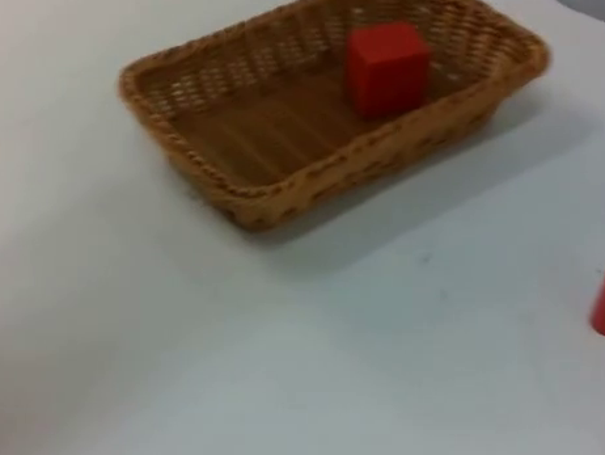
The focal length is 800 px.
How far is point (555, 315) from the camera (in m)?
0.509
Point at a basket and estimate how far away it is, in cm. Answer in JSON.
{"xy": [246, 108], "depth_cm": 65.1}
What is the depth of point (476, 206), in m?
0.581
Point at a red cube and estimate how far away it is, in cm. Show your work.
Location: (389, 55)
Edges: (346, 76), (429, 64)
Apparent size = √((429 - 346)² + (76 - 64)²) = 84 px
Physical size ≈ 6.3 cm
Distance from the camera = focal length × physical size / apparent size = 800 × 6.3 / 84 = 60.0 cm
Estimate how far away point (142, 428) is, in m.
0.469
